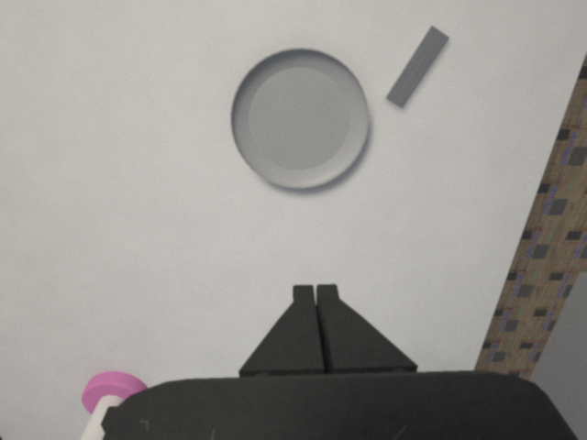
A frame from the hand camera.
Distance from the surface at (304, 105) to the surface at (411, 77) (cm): 10 cm
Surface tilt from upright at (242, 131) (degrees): 67 degrees
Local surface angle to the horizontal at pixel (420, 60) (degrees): 0 degrees
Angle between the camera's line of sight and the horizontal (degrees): 63 degrees
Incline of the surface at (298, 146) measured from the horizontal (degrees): 0 degrees
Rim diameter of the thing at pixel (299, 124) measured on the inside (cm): 13 cm
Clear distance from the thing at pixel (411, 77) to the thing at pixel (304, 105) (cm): 2 cm
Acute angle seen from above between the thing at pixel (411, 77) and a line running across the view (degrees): 61 degrees
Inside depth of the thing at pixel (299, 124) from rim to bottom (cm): 1 cm
